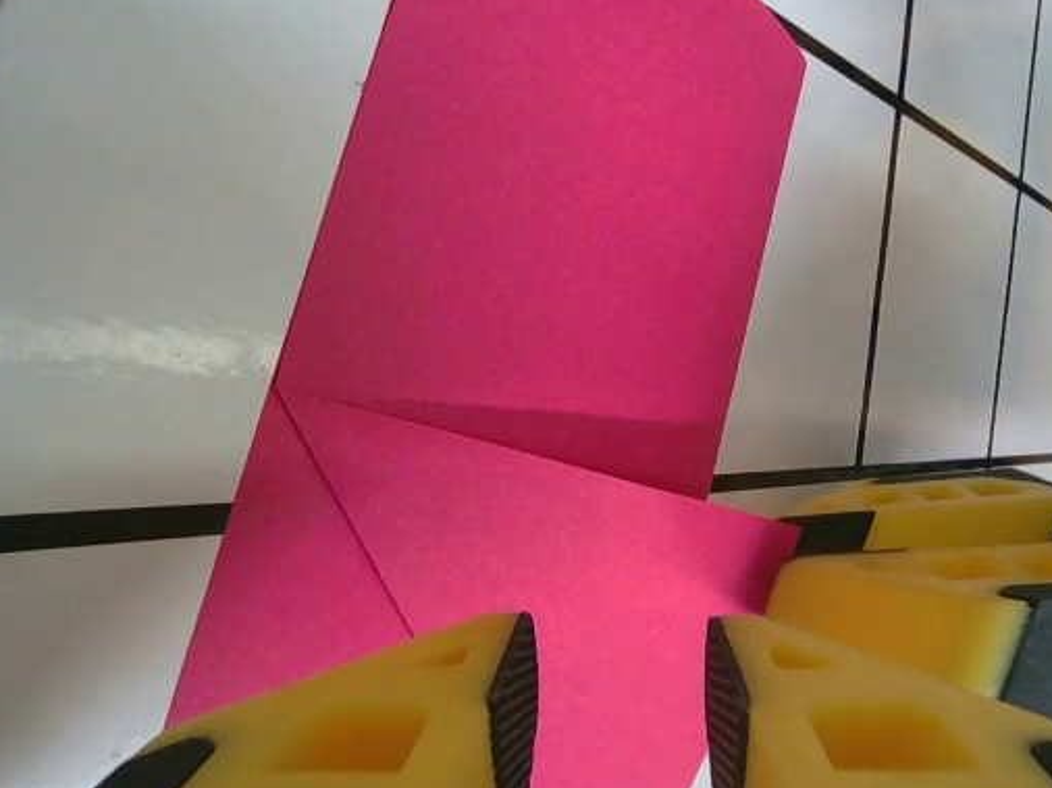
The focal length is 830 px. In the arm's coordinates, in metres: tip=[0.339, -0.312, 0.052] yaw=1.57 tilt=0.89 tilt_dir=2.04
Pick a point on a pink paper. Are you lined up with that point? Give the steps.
Pink paper: at (537, 254)
Where the gripper would land if lowered vertically: (412, 564)
Error right in the image ≈ 0.025 m
Error up in the image ≈ 0.046 m
Image right, in the arm's axes = (cos(yaw), sin(yaw)) = (cos(1.57), sin(1.57)) = (0.001, 1.000)
Image up, in the arm's axes = (-sin(yaw), cos(yaw)) = (-1.000, 0.001)
Move = error right × image right + error up × image up = 0.025 × (0.001, 1.000) + 0.046 × (-1.000, 0.001) = (-0.046, 0.025) m
New position = tip + move = (0.339, -0.312) + (-0.046, 0.025) = (0.293, -0.287) m
Distance to move = √((-0.046)² + 0.025²) = 0.052 m
Lined up (within 0.02 m)? 0.052 ≥ 0.02, so no
